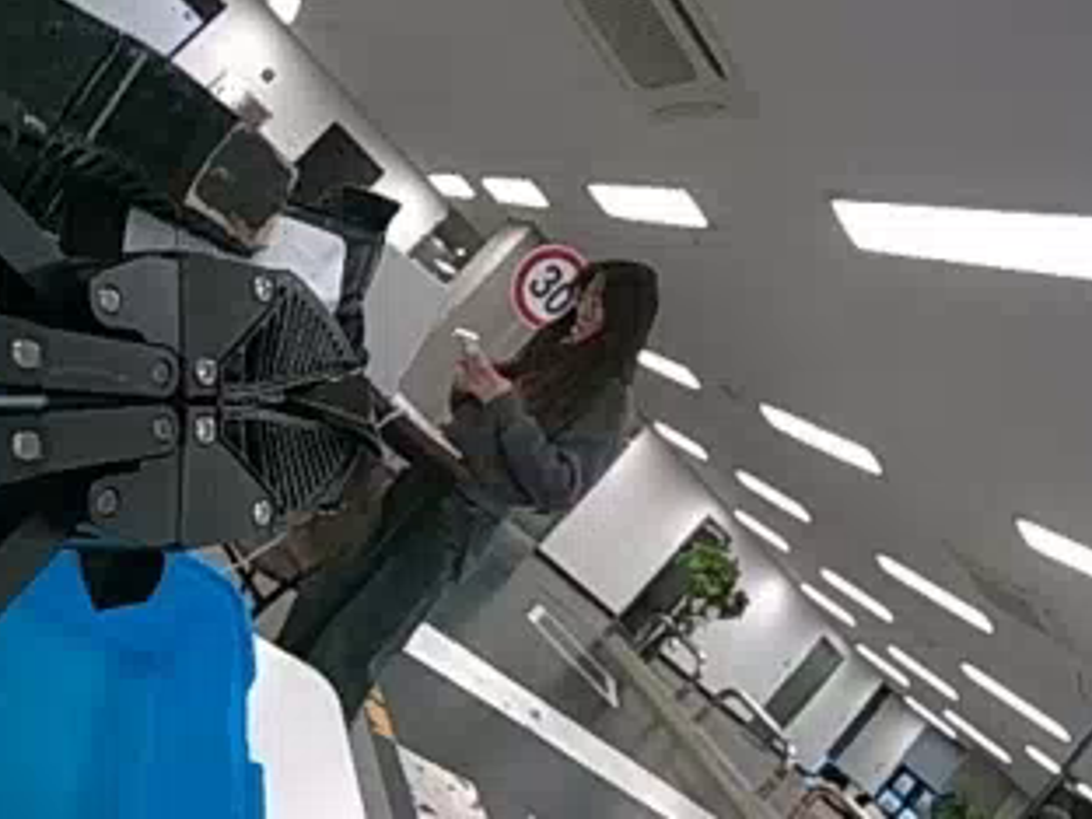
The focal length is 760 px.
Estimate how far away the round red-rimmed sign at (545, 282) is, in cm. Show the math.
Actual span ≈ 42.2 cm
Endpoints: (532, 323), (557, 246)
Span in pixels = sqrt((557 - 532)^2 + (323 - 246)^2) = 81 px
Depth = focal length * actual span / span in pixels = 760 * 42.2 / 81 = 396.0 cm
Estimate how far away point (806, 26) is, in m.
2.53
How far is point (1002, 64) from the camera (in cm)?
209.5
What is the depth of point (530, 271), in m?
3.91
